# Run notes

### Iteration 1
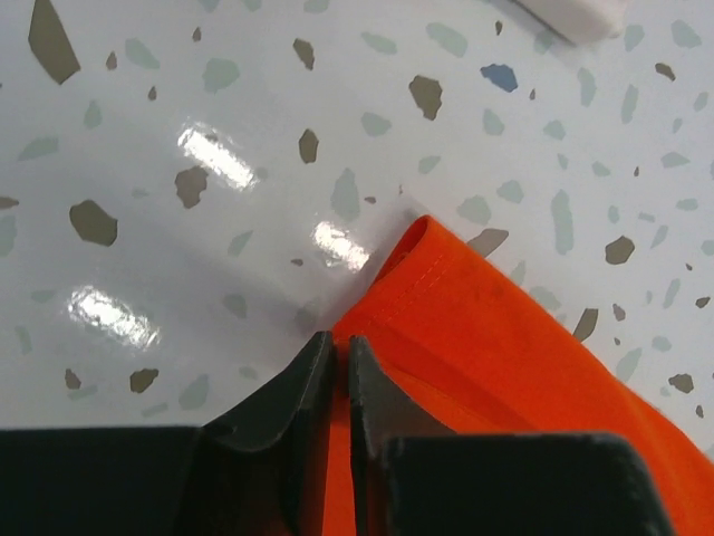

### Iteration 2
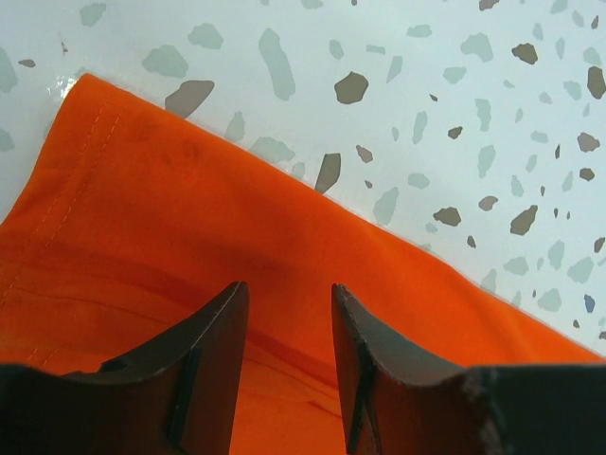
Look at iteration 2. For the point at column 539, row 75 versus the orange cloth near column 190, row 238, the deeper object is the point at column 539, row 75.
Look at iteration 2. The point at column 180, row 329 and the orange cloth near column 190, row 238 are 2.9 inches apart.
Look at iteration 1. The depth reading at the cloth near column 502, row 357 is 8.1 inches.
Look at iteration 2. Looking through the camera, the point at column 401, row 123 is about 7.7 inches away.
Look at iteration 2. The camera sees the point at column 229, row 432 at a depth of 4.4 inches.
